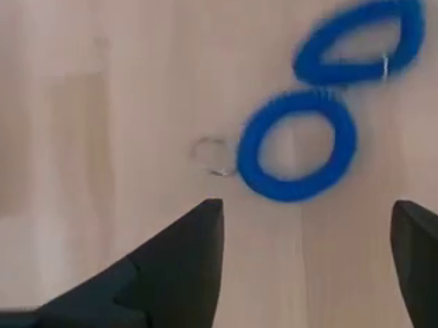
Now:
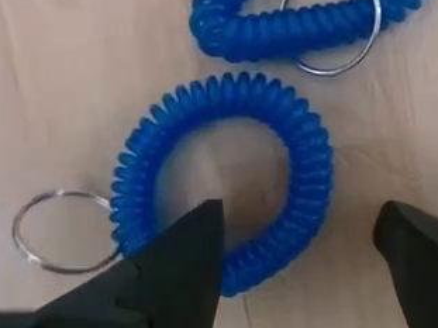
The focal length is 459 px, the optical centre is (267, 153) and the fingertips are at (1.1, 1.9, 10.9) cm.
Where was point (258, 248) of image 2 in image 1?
[312, 179]
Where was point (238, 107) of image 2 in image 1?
[312, 104]
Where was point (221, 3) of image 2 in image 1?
[309, 56]
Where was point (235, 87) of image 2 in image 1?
[311, 94]
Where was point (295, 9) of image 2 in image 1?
[344, 65]
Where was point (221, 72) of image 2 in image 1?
[305, 88]
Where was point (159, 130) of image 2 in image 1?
[269, 112]
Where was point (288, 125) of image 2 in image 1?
[337, 117]
